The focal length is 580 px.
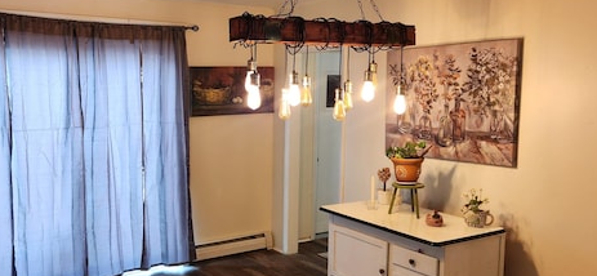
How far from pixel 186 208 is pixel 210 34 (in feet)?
4.86

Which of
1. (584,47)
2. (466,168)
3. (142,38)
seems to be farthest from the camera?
(142,38)

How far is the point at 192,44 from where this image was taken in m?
4.77

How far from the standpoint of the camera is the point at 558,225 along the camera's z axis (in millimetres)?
3266

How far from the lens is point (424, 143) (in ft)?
12.1

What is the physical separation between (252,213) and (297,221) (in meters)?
0.42

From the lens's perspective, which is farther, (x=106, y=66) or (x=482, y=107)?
(x=106, y=66)

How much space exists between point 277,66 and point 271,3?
1.91 ft

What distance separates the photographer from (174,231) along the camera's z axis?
4.73 m

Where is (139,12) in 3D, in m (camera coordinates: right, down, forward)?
(-1.24, -0.98, 4.47)

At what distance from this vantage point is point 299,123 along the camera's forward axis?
5.29 metres

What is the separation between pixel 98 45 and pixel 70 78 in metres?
0.33

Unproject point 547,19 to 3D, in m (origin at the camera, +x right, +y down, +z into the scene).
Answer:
(1.34, -0.64, 3.27)

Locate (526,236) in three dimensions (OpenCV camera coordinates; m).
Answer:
(1.30, 0.57, 3.42)

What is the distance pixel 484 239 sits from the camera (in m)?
3.23

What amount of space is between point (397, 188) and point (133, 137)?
2.08 m

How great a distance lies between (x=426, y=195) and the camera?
3.96m

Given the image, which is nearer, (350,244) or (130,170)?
(350,244)

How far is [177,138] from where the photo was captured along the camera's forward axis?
15.2 ft

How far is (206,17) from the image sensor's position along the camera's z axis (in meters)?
4.84

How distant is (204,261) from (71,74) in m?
1.96

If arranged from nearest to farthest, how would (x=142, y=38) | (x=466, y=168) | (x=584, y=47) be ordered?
(x=584, y=47) → (x=466, y=168) → (x=142, y=38)

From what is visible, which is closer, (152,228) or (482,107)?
(482,107)
